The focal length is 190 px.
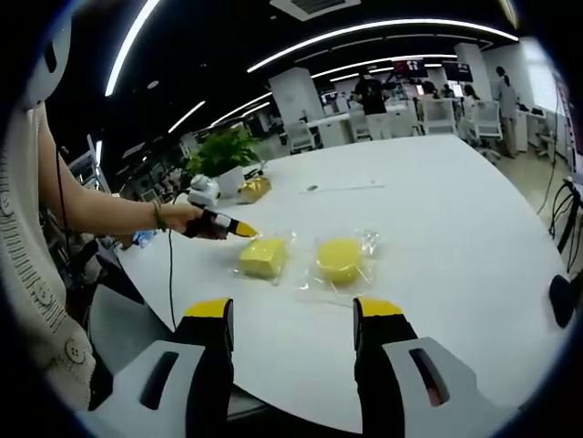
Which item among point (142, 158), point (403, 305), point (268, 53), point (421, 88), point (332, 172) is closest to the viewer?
point (403, 305)

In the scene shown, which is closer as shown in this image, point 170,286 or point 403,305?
point 403,305

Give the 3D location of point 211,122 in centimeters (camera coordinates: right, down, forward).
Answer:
(-235.0, -270.9, 473.7)

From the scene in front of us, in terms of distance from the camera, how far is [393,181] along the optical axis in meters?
0.531

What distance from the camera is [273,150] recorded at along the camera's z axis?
4.737 m

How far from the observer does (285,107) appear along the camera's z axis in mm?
4880

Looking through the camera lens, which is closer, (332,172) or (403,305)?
(403,305)

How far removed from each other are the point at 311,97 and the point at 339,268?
18.778ft

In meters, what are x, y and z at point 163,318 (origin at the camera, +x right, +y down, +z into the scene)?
(-0.316, 0.250, 0.341)

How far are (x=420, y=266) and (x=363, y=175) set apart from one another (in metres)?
0.446

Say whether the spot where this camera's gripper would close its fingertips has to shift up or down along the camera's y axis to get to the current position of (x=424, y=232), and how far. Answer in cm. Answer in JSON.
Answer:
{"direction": "up", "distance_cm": 2.4}

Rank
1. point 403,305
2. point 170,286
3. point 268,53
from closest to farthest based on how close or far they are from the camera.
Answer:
point 403,305
point 170,286
point 268,53

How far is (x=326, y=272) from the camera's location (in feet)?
0.995

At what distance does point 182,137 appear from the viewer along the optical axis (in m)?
4.576

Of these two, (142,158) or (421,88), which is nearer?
(421,88)

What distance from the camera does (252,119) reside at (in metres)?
4.970

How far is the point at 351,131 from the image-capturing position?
3095mm

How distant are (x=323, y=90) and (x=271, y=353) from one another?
6129mm

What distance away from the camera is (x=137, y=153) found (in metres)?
3.942

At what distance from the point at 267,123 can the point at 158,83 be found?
3280mm

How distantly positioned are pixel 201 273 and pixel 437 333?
1.745 ft

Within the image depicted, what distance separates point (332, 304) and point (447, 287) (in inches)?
7.34

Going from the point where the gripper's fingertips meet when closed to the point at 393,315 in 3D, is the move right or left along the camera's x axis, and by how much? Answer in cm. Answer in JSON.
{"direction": "right", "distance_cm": 3.7}

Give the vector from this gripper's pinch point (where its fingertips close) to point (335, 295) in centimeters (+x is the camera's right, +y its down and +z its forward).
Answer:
(5.8, 7.2, 16.0)

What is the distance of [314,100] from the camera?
4838mm

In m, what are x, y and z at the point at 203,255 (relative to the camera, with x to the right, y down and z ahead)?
(-0.278, 0.122, 0.543)

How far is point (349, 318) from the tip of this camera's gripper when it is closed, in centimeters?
16.3
